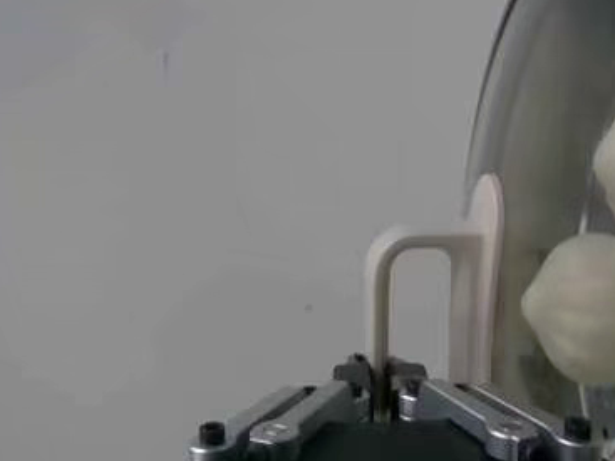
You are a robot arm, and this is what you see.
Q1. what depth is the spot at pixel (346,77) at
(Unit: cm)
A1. Depth: 50.8 cm.

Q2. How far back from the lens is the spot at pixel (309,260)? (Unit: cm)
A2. I'd say 52.6 cm.

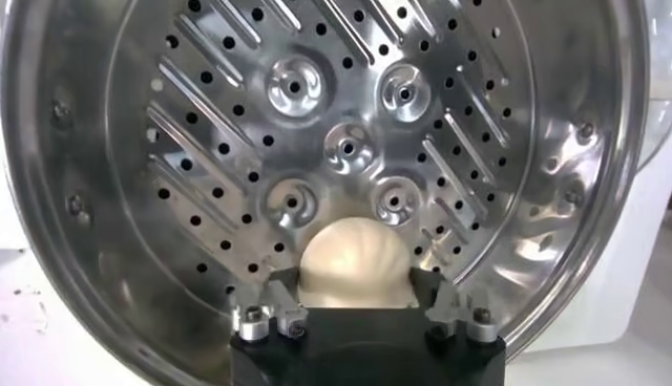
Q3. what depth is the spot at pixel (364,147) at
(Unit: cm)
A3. Depth: 22.5 cm.

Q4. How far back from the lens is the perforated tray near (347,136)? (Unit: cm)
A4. I'd say 22.0 cm.

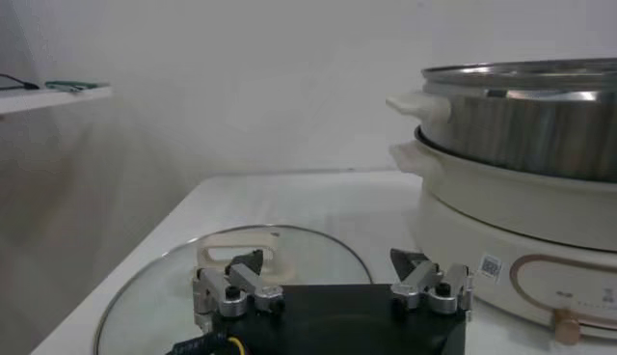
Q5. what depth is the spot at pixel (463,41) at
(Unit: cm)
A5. Depth: 60.4 cm.

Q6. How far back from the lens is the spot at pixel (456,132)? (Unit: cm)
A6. I'd say 28.8 cm.

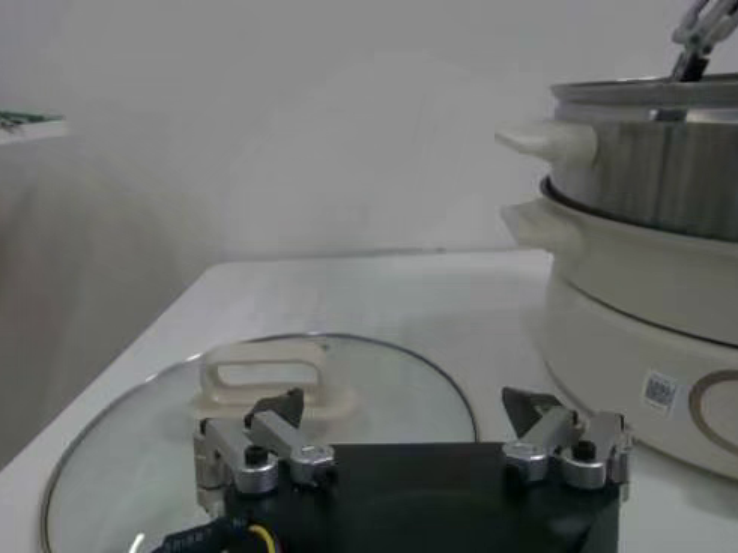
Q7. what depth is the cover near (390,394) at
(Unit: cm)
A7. Depth: 38.9 cm.

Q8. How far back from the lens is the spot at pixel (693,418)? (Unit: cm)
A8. I'd say 27.1 cm.

